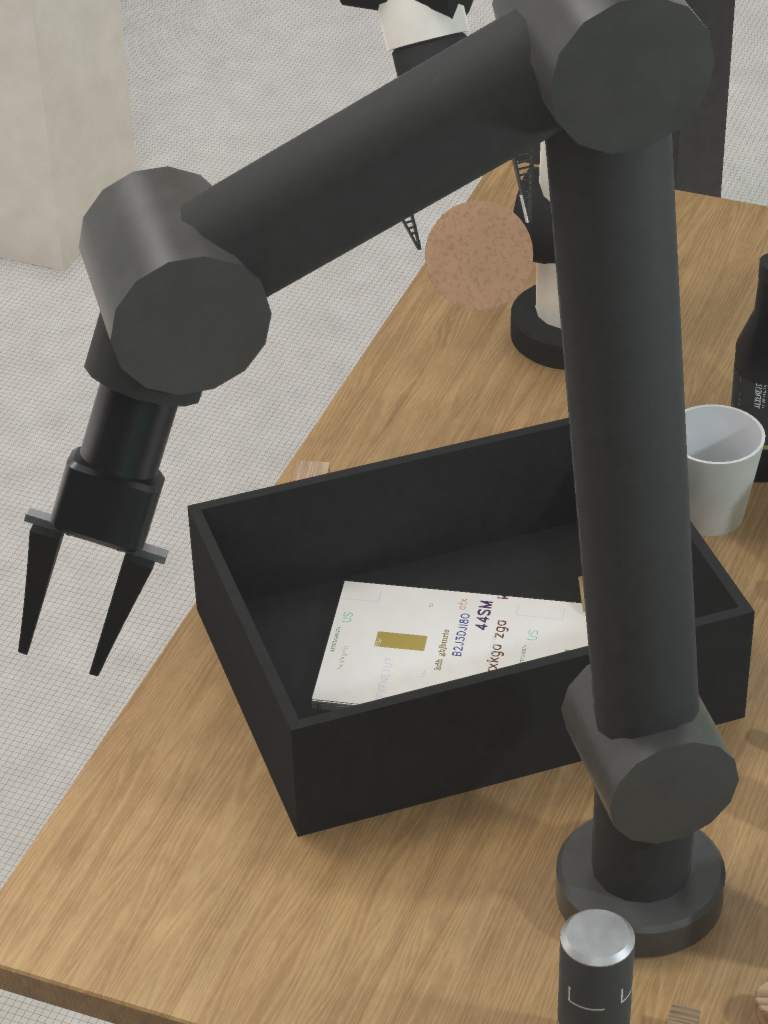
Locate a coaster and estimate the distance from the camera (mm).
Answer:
(479, 255), 2156 mm

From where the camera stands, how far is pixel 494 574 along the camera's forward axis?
7.470 feet

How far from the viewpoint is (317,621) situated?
2232mm

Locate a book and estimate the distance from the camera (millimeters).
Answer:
(433, 639), 2194 millimeters

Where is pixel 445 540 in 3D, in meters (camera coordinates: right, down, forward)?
(0.056, 0.026, 2.291)

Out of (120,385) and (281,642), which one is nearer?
(120,385)

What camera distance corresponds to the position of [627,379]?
1597mm

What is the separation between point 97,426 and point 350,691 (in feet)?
2.021

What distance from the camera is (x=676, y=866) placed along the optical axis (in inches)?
75.13

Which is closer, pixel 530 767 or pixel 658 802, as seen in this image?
pixel 658 802

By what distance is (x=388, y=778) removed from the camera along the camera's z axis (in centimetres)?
202.6

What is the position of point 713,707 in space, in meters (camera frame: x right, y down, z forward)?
(0.278, 0.165, 2.107)

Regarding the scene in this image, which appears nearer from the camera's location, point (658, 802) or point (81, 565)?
point (658, 802)

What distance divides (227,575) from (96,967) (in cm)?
35.7

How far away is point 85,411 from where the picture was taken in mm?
3952

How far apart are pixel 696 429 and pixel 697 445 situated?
1.7 cm

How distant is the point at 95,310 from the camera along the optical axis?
417.2 centimetres

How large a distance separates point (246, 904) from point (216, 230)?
0.664 m

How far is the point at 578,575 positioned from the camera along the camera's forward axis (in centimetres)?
227.3
